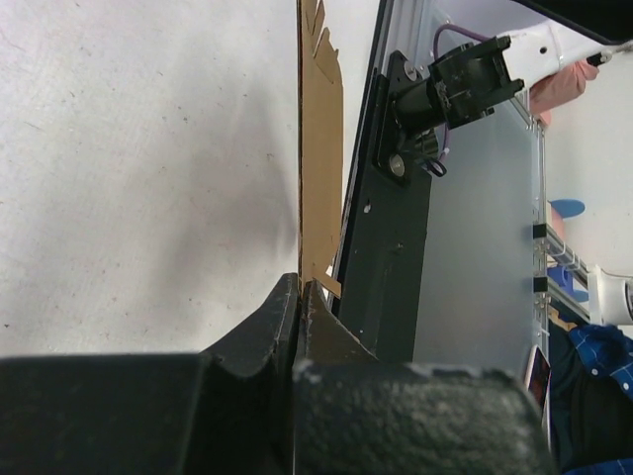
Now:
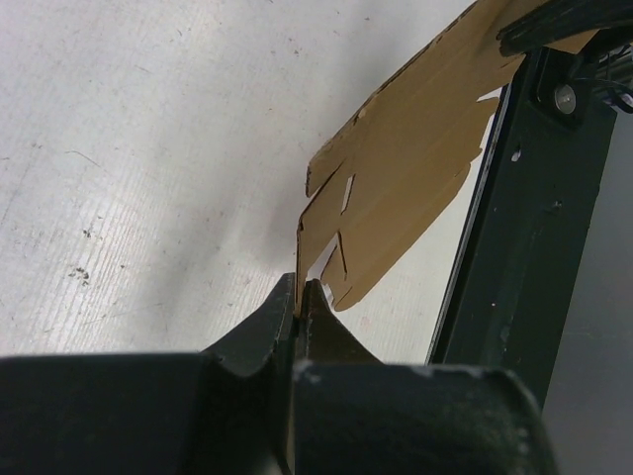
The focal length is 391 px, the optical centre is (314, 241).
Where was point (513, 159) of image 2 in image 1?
[365, 211]
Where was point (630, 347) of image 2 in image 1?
[459, 355]
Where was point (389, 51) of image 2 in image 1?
[264, 122]
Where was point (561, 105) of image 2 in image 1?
[394, 169]
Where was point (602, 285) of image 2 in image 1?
[436, 308]
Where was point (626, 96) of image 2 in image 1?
[435, 164]
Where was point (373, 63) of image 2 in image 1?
[252, 131]
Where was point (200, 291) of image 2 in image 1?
[96, 343]
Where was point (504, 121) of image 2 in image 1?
[356, 181]
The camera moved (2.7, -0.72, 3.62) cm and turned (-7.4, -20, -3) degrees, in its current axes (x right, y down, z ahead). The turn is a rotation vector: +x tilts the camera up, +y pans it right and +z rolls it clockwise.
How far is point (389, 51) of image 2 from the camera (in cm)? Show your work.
In image 1: (264, 122)
Lens distortion: small
With the camera's turn undone = (264, 122) rotated by (7.4, 20, 3) degrees = (412, 62)
Parallax in x = 412 − 389 = 23 px
Pixels from centre = 412 − 314 = 98 px
Depth = (focal length × move right − pixels from centre × move ahead) / parallax = (391 × 2.7 − 98 × 3.62) / 23 = (1055.7 − 354.76) / 23 = 700.94 / 23 = 30.5 cm
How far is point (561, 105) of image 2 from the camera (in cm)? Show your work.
In image 1: (394, 169)
Lens distortion: small
With the camera's turn undone = (394, 169) rotated by (7.4, 20, 3) degrees = (567, 108)
Parallax in x = 567 − 561 = 6 px, too small to triangulate
Estimated depth ≈ 38.3 cm
